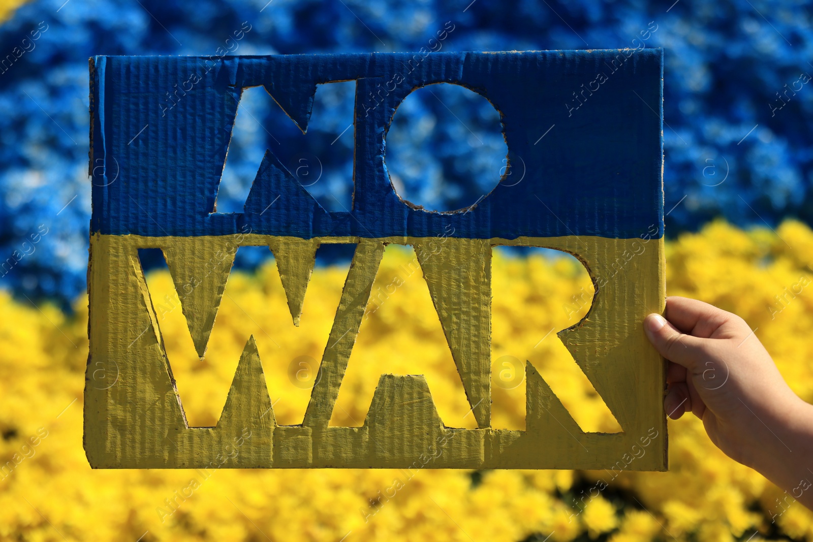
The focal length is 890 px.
> Check: the cardboard sign nearer than 0.4 m to camera?
No
> Checking: how far is the surface at <467, 310> from my camera right now (meters)?
0.64 m
> Give me the range from the camera to the surface at <482, 344>. (in meters)
0.64 m
> What's the depth to the surface at <619, 103> (meters)?
0.64 m
> What's the spatial distance between the cardboard sign at <280, 216> and the surface at <467, 310> (meters)?
0.15 m
> Say whether the surface at <98, 370> is located less than 0.35 m from the camera that shot this.
No
